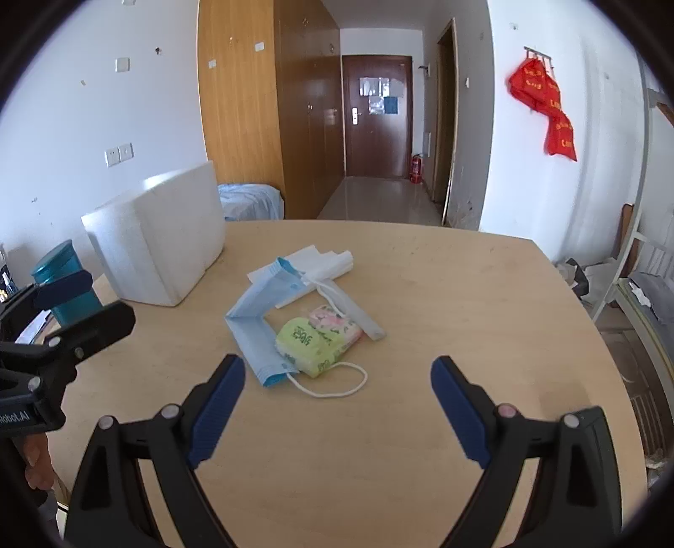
Prompt: Any idea how far the surface at [337, 310] is from the surface at [279, 321]?
Response: Looks like 0.068 m.

Prompt: From the camera, how far is the surface at [190, 307]?
Response: The depth is 0.305 m.

Prompt: Does the surface at [237, 261] lie beyond 0.2 m of the camera? (Y/N)
Response: Y

Prompt: does the surface at [337, 310] sit further than 0.18 m away from the lens
(Y/N)
Response: Y

Prompt: Depth of the surface at [423, 488] from the viewer?
Response: It's 0.134 m away.

Prompt: does the surface at [279, 321] sit closer to the lens than the surface at [203, 284] does
(Y/N)
Response: Y

